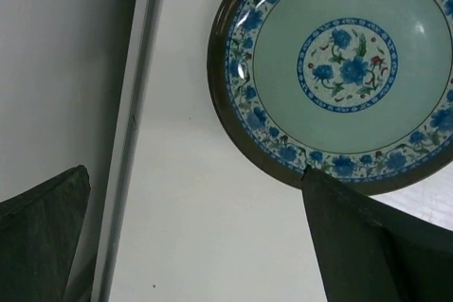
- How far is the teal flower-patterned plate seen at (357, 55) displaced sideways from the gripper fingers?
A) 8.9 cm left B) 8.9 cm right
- B)
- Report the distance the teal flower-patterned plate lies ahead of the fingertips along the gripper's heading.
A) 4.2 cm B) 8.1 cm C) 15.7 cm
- B)
